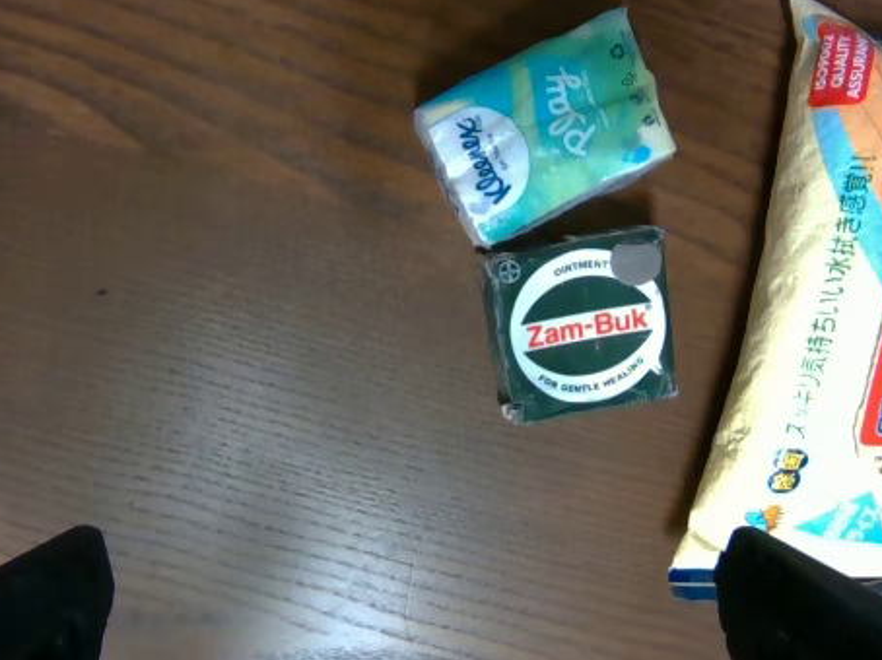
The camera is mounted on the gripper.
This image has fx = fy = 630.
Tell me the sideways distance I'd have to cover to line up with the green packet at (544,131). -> right by 4.4 centimeters
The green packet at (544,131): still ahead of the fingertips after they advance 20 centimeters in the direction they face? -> no
